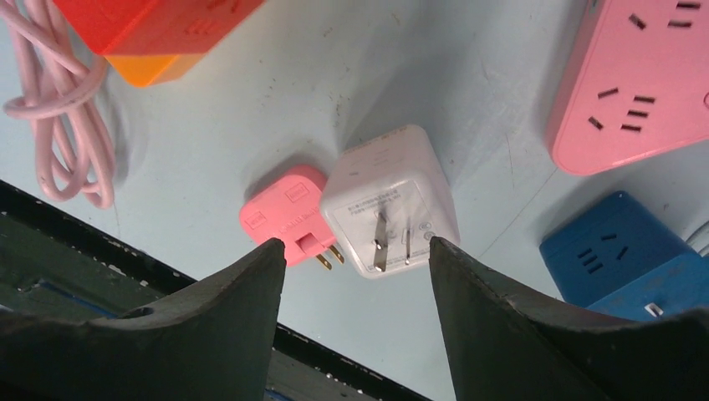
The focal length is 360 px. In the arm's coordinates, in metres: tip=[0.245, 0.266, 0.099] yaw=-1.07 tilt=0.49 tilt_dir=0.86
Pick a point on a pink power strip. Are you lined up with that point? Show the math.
Pink power strip: at (631, 106)
Where the gripper would land: (366, 216)
Offset right in the picture ~ 0.113 m
Offset up in the picture ~ 0.051 m
Picture right, in the arm's axes = (cos(yaw), sin(yaw)) = (cos(-1.07), sin(-1.07)) = (0.480, -0.877)
Picture up, in the arm's axes = (-sin(yaw), cos(yaw)) = (0.877, 0.480)
Move = offset right * picture right + offset up * picture up = 0.113 * (0.480, -0.877) + 0.051 * (0.877, 0.480) = (0.099, -0.075) m
Target = tip + move = (0.245, 0.266) + (0.099, -0.075) = (0.344, 0.191) m
Distance to move = sqrt(0.099**2 + (-0.075)**2) = 0.124 m
Lined up (within 0.02 m)? 0.124 >= 0.02, so no
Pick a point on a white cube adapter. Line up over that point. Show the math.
White cube adapter: at (387, 208)
Where the gripper would land: (366, 216)
Offset right in the picture ~ 0.010 m
Offset up in the picture ~ 0.005 m
Picture right, in the arm's axes = (cos(yaw), sin(yaw)) = (cos(-1.07), sin(-1.07)) = (0.480, -0.877)
Picture up, in the arm's axes = (-sin(yaw), cos(yaw)) = (0.877, 0.480)
Move = offset right * picture right + offset up * picture up = 0.010 * (0.480, -0.877) + 0.005 * (0.877, 0.480) = (0.009, -0.006) m
Target = tip + move = (0.245, 0.266) + (0.009, -0.006) = (0.254, 0.260) m
Distance to move = sqrt(0.009**2 + (-0.006)**2) = 0.011 m
Lined up before moving (within 0.02 m)? 0.011 < 0.02, so yes
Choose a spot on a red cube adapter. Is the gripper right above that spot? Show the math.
Red cube adapter: at (279, 215)
Where the gripper would land: (366, 216)
Offset right in the picture ~ -0.064 m
Offset up in the picture ~ -0.027 m
Picture right, in the arm's axes = (cos(yaw), sin(yaw)) = (cos(-1.07), sin(-1.07)) = (0.480, -0.877)
Picture up, in the arm's axes = (-sin(yaw), cos(yaw)) = (0.877, 0.480)
Move = offset right * picture right + offset up * picture up = -0.064 * (0.480, -0.877) + (-0.027) * (0.877, 0.480) = (-0.054, 0.043) m
Target = tip + move = (0.245, 0.266) + (-0.054, 0.043) = (0.191, 0.309) m
Distance to move = sqrt((-0.054)**2 + 0.043**2) = 0.069 m
Lined up (within 0.02 m)? 0.069 >= 0.02, so no
